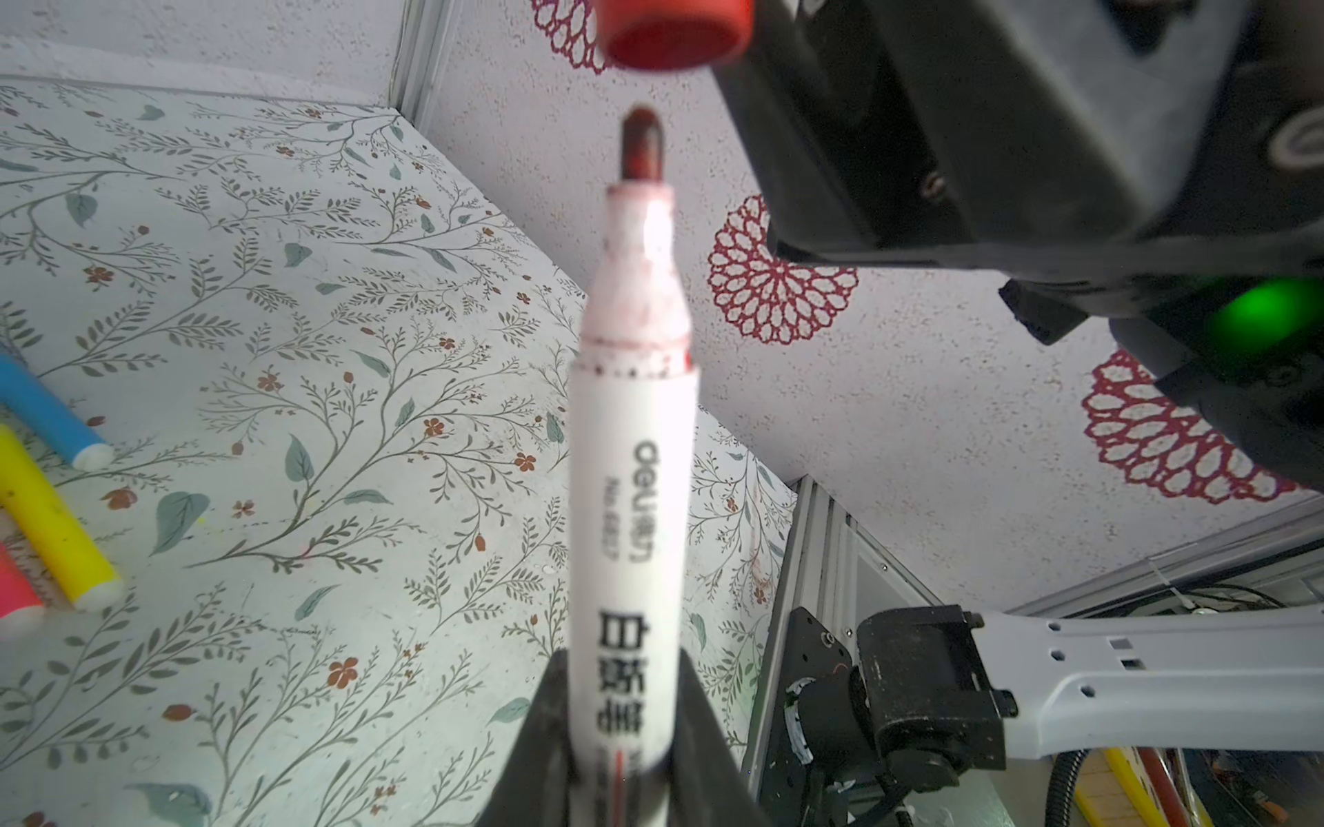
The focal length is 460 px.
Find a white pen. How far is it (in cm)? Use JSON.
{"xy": [636, 374], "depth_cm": 5.1}
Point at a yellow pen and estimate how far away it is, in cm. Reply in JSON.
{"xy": [89, 581], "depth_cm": 20.3}
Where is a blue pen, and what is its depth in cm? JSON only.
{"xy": [89, 460], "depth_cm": 22.9}
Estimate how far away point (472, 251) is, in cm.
51.9
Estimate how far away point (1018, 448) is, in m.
0.507
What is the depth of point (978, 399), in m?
0.505
